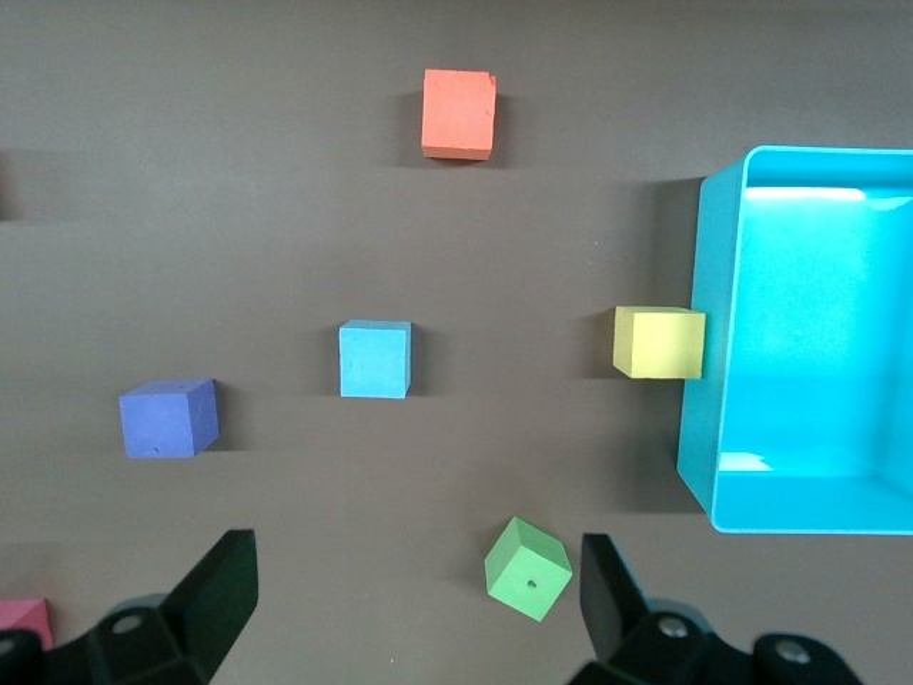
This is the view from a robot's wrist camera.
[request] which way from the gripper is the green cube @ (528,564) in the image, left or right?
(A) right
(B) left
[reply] (A)
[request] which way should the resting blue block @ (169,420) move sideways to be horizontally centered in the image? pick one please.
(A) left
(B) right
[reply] (B)
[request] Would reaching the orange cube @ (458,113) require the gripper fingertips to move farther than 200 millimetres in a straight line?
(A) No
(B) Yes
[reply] (B)
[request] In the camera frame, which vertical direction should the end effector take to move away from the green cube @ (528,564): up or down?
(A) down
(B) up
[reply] (B)
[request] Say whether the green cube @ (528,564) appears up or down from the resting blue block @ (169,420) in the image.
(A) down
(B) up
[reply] (A)
